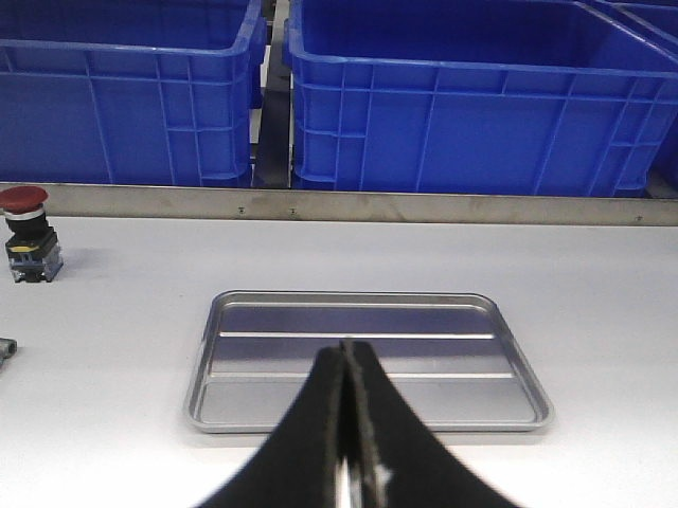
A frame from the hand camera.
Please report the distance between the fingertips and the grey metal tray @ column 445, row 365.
About 28.1 cm from the grey metal tray @ column 445, row 365.
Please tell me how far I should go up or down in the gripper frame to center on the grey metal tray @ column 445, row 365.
In the tool frame, the vertical correction needed to align with the grey metal tray @ column 445, row 365 is 14.7 cm down.
